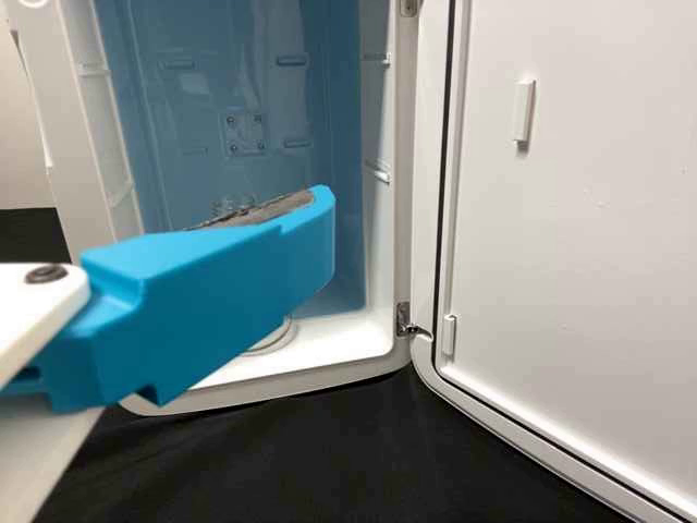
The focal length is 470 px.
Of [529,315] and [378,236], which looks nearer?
[529,315]

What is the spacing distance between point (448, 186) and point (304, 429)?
224 mm

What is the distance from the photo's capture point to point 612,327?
27.6cm

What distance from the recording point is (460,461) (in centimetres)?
34.9

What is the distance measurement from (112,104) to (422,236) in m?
0.26

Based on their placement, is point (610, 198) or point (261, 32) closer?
point (610, 198)

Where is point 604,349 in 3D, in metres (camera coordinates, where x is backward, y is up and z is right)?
(-0.283, -0.051, 0.154)

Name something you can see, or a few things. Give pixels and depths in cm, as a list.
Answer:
- open door [565,241]: 28.5 cm

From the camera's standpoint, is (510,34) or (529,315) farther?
(529,315)

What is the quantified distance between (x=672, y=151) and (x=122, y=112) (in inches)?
15.96

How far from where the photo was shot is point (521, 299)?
12.64 inches

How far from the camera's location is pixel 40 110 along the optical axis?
29.8cm

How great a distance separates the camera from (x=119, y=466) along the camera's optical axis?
367 mm

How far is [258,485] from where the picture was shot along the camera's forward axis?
0.34 metres

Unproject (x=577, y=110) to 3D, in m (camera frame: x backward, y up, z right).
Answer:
(-0.261, 0.083, 0.127)

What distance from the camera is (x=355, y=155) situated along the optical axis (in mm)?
457

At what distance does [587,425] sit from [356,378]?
0.19 metres

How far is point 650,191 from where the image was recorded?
0.24 metres
